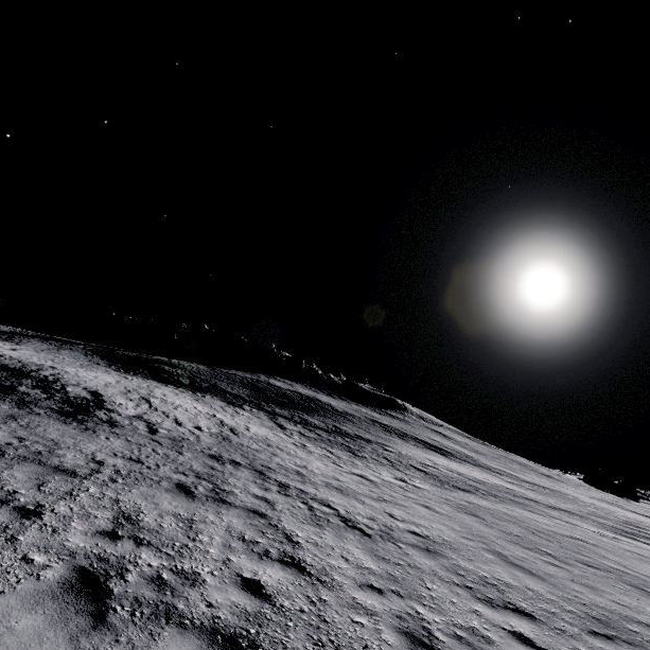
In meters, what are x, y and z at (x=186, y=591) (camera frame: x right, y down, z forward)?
(-1.71, 3.31, 4.21)

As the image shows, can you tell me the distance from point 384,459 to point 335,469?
8066 millimetres

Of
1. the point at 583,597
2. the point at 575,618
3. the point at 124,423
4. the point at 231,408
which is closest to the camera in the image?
the point at 575,618

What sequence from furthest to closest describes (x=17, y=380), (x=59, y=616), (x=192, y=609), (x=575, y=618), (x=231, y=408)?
(x=231, y=408) → (x=17, y=380) → (x=575, y=618) → (x=192, y=609) → (x=59, y=616)

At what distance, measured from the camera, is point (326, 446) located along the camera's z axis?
2233 centimetres

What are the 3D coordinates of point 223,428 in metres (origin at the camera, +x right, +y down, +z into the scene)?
(-5.64, 5.86, 18.88)

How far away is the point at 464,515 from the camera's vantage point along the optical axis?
1288cm

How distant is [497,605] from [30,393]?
726 inches

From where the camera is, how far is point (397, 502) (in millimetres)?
12267

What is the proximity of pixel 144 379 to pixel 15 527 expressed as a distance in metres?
29.2

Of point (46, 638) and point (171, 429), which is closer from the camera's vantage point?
point (46, 638)

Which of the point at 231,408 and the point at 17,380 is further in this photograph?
the point at 231,408

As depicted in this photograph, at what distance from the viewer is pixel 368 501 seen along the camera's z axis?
11300 millimetres

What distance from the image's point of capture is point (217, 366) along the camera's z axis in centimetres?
5505

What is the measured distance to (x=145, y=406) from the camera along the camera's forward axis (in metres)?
18.8

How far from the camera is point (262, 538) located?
20.6 feet

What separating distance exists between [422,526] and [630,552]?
11.4 m

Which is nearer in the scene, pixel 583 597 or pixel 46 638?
pixel 46 638

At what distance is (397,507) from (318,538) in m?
5.45

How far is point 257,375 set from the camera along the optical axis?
5559 centimetres

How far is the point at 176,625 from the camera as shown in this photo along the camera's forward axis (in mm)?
3603

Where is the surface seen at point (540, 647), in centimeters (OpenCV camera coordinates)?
(315, 473, 493)

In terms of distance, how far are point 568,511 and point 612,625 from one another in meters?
21.9
